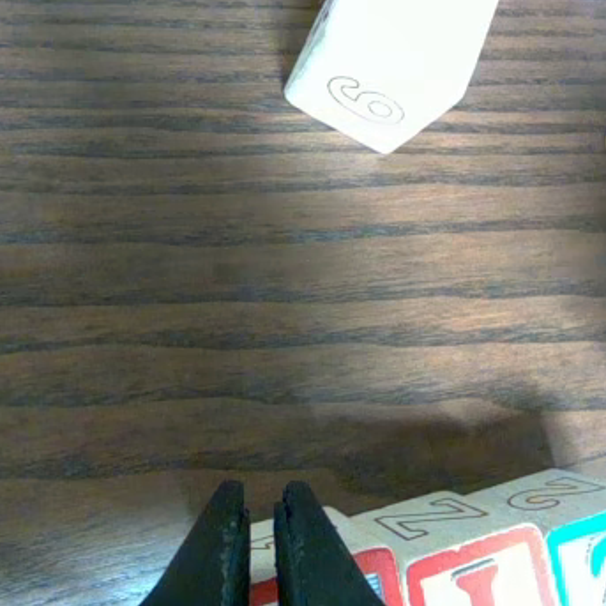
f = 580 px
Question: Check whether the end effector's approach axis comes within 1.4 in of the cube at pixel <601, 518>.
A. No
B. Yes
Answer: A

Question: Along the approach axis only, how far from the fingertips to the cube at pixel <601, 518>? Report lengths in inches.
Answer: 0.4 in

